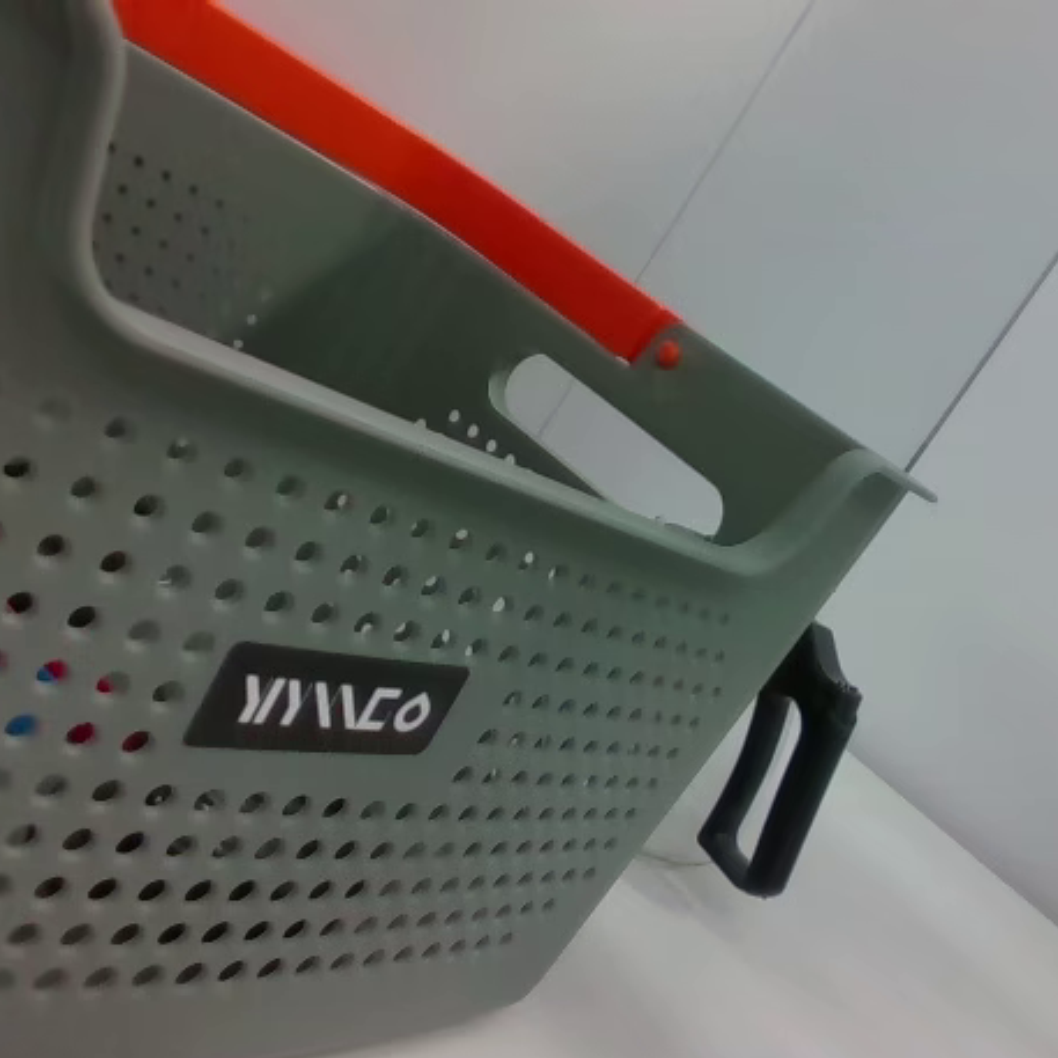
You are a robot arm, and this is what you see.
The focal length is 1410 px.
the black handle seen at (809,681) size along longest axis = 4.0 inches
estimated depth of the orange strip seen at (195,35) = 17.0 inches
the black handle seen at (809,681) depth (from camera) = 21.6 inches
